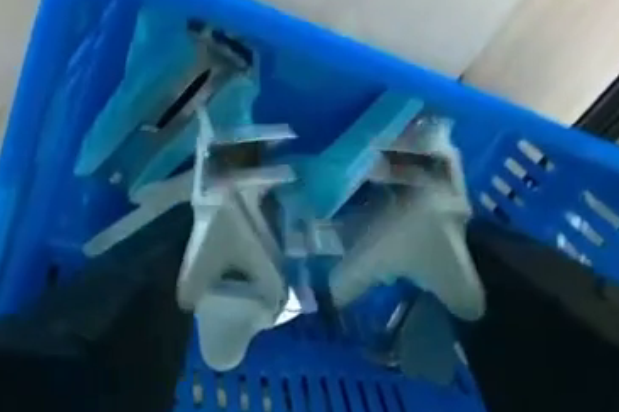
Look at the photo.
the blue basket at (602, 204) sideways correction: 3.2 inches right
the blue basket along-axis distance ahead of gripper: 1.4 inches
